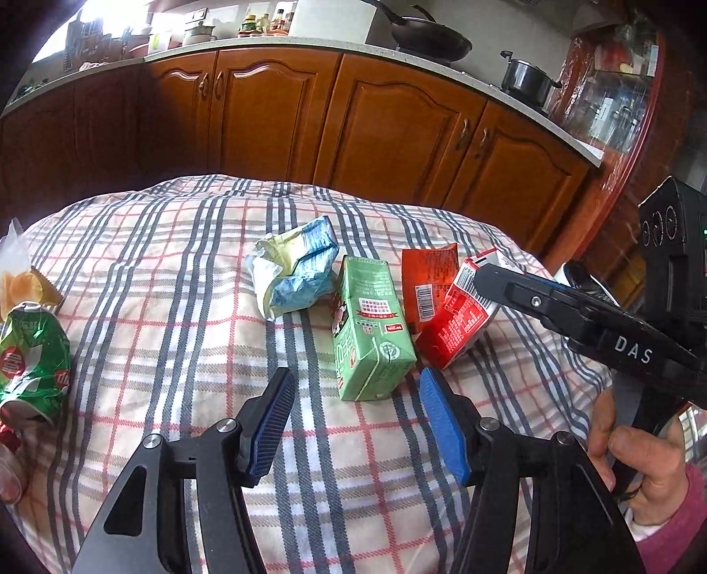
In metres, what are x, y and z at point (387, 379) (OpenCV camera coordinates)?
(0.018, 0.044, 0.154)

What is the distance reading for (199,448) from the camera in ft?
0.202

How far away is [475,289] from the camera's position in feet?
0.530

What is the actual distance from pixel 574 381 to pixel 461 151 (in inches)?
30.90

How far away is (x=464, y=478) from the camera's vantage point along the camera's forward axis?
61 mm

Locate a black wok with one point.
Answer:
(431,37)

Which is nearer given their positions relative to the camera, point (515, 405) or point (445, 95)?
point (515, 405)

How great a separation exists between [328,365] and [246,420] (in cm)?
10.7

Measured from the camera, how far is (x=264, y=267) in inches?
7.00

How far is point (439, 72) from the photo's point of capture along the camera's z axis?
576mm

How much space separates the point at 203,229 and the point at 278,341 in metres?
0.162

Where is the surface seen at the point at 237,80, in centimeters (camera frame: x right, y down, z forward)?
(-42.0, -78.1, 66.9)

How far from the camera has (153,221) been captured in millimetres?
245

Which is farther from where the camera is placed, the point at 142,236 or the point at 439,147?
the point at 439,147

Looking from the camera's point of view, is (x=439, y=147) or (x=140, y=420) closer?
(x=140, y=420)

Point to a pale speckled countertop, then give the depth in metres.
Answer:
(495, 92), 0.574 metres

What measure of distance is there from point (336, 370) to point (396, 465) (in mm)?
75

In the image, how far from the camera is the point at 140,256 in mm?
209

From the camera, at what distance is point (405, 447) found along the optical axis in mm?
156
